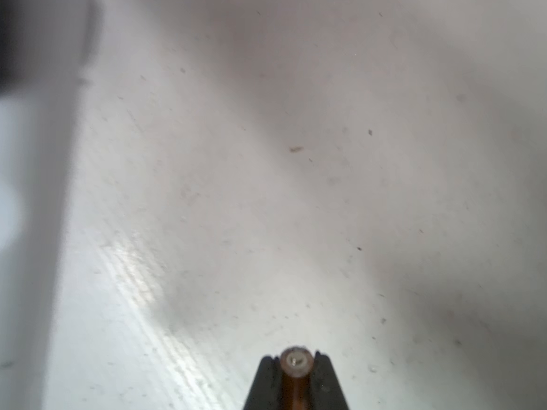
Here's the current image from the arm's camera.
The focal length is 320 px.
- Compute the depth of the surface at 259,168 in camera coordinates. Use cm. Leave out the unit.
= 20
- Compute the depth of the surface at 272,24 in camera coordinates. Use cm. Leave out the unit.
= 21
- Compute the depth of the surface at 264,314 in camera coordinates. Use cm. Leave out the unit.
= 19
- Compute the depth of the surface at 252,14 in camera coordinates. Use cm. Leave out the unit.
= 21
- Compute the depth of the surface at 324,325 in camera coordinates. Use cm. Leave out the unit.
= 18
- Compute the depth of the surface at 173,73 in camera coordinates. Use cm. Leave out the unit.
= 21
